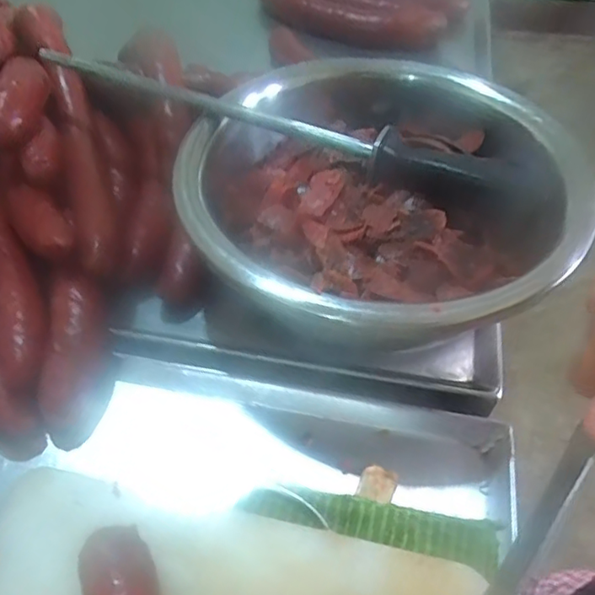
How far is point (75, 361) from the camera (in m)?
0.386
